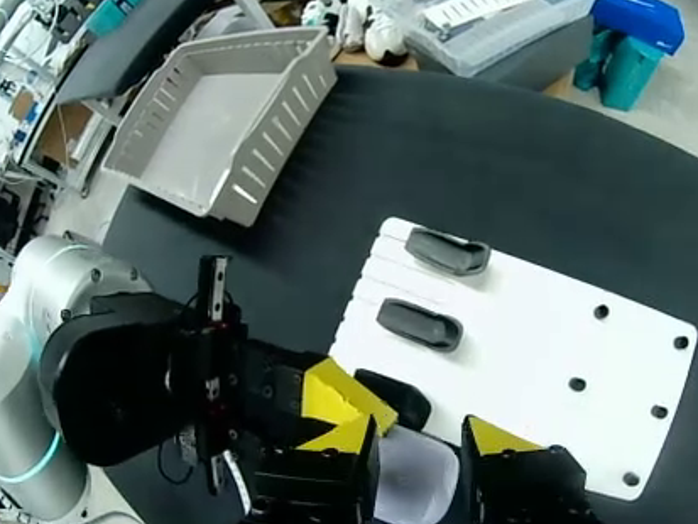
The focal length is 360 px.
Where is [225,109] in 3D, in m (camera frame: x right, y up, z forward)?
(-0.195, 0.229, 0.484)

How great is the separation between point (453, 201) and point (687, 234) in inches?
8.91

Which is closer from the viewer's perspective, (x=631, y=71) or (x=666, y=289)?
(x=666, y=289)

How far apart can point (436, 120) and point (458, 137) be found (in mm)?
33

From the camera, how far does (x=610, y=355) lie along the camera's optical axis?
0.213 meters

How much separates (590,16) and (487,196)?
21.40 inches

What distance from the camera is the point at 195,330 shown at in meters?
0.158

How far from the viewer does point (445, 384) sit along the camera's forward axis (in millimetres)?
260

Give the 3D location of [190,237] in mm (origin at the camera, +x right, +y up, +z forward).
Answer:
(-207, 33, 429)

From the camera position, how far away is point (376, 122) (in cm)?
36.5

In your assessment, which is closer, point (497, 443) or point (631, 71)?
point (497, 443)

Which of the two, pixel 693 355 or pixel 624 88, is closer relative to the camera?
pixel 693 355

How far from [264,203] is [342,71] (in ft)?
0.637

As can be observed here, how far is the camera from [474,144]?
31.5 centimetres

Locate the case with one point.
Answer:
(411, 480)

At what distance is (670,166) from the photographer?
231 mm

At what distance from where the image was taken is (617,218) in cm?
24.3

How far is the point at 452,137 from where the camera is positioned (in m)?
0.325
